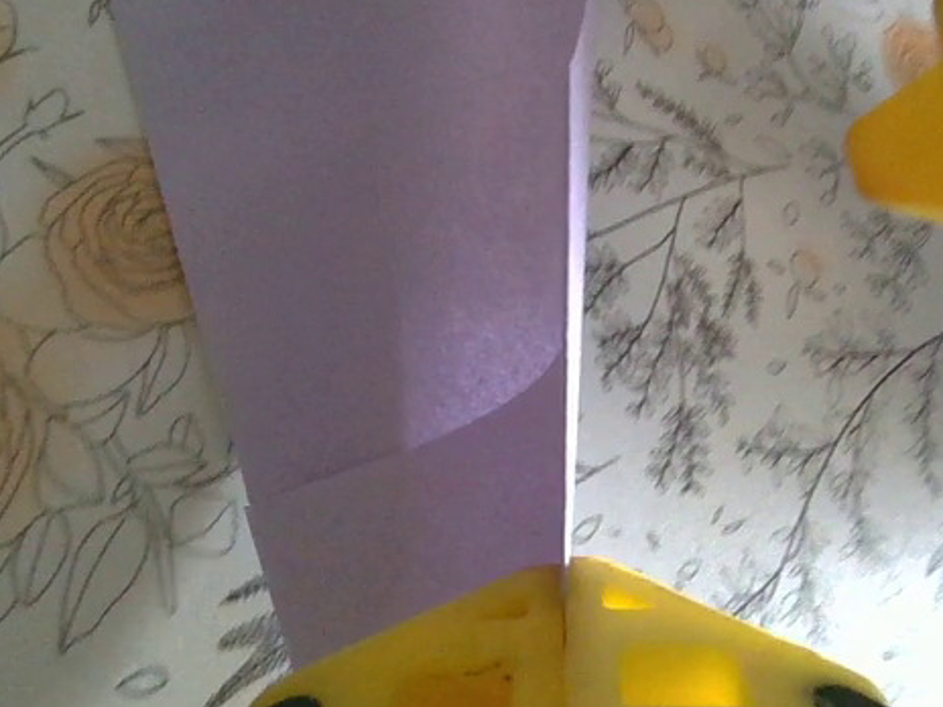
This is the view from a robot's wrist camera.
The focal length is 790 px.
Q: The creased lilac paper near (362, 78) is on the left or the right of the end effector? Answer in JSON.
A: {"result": "left"}
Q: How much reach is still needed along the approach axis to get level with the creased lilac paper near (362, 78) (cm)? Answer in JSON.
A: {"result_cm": 7.5}
